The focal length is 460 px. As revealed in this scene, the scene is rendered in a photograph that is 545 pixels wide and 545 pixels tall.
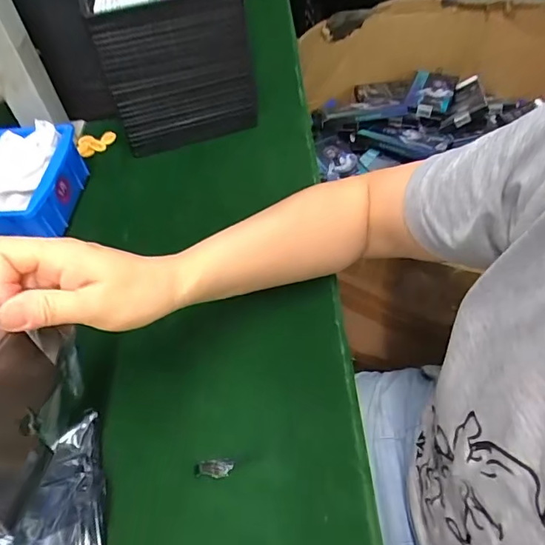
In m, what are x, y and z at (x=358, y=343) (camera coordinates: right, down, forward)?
(0.136, 0.114, 0.726)

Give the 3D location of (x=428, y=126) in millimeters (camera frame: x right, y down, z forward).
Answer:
(318, -298, 933)

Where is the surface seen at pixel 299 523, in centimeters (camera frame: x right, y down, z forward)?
(1.9, 17.3, 31.5)

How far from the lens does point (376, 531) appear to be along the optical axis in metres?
0.308

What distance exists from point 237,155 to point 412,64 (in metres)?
0.790

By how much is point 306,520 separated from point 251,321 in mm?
153

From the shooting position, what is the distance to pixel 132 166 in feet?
2.023

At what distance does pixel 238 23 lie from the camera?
504 mm

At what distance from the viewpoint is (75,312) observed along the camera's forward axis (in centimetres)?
27.4

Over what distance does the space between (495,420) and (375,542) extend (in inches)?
4.50

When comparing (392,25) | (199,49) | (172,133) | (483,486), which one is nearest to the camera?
(483,486)

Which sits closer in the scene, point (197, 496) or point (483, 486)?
point (483, 486)

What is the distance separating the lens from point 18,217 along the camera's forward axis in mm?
435

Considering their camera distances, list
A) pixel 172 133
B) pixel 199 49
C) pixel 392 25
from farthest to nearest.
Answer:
1. pixel 392 25
2. pixel 172 133
3. pixel 199 49

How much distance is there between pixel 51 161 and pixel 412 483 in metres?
0.507

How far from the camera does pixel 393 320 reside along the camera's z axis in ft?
2.127

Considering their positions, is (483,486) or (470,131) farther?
(470,131)

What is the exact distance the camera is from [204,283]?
328mm

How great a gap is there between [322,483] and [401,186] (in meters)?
0.248

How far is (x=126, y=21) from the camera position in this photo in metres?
0.458

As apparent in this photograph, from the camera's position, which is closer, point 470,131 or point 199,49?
point 199,49

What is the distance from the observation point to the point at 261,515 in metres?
0.317

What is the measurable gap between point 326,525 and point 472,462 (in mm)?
107
